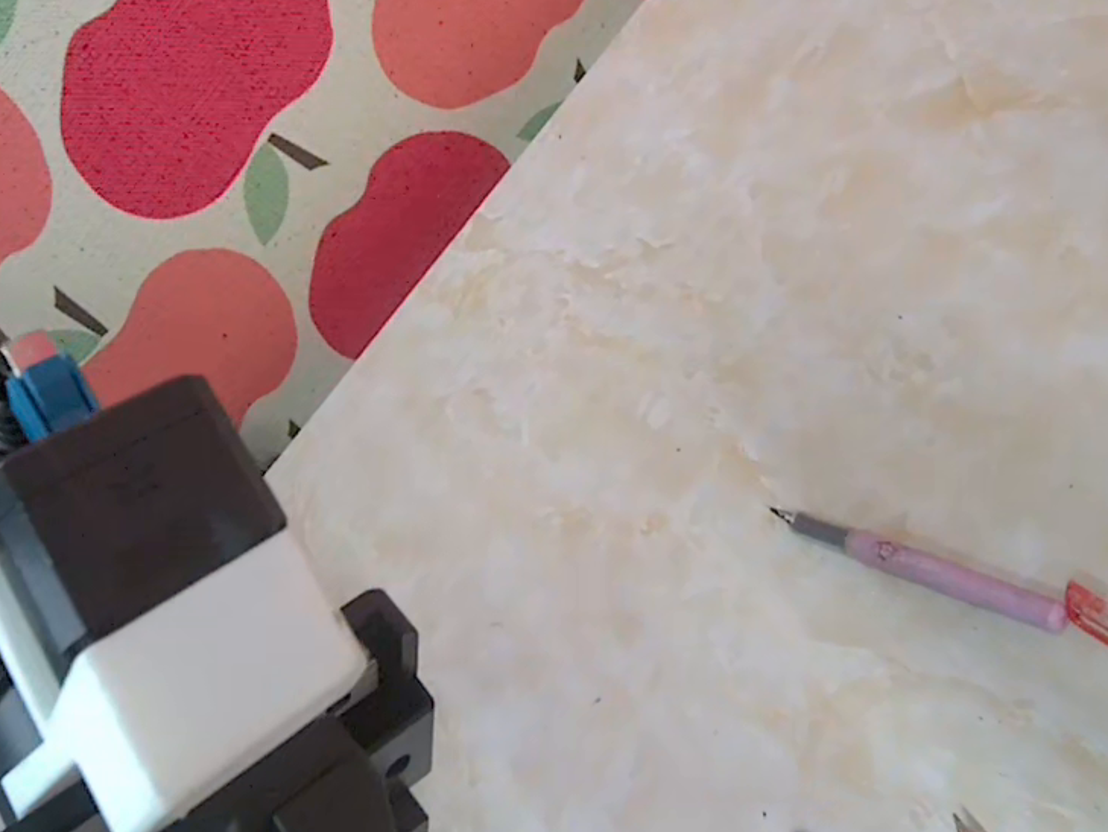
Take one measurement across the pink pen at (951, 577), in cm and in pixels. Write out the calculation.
Real size: about 11.1 cm
Edges: (787, 523), (1068, 617)
Apparent size = sqrt((1068 - 787)^2 + (617 - 523)^2) = 296 px
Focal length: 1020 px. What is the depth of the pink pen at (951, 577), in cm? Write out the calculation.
Distance = focal length * real size / apparent size = 1020 * 11.1 / 296 = 38.2 cm
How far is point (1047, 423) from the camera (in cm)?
39.8
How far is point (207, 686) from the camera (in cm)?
12.2
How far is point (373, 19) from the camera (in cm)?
67.4
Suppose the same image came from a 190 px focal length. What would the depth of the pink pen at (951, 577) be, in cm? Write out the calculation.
Distance = focal length * real size / apparent size = 190 * 11.1 / 296 = 7.1 cm
